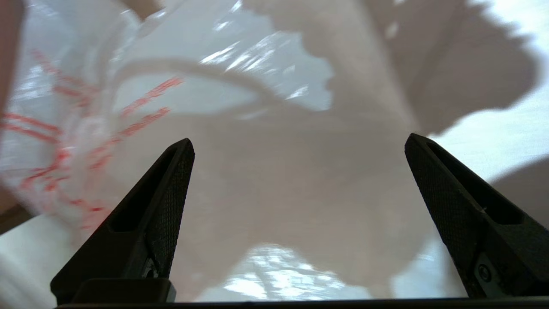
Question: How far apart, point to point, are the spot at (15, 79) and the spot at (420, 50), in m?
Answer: Roughly 0.330 m in a straight line.

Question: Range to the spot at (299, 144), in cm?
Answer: The camera is 23.8 cm from the spot at (299, 144).

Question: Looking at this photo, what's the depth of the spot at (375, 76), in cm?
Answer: Looks like 19.8 cm.

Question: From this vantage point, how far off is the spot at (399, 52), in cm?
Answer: Roughly 18.4 cm.

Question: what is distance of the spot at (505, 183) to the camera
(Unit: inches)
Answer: About 7.6 in.

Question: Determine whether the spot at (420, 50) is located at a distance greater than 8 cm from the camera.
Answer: Yes.

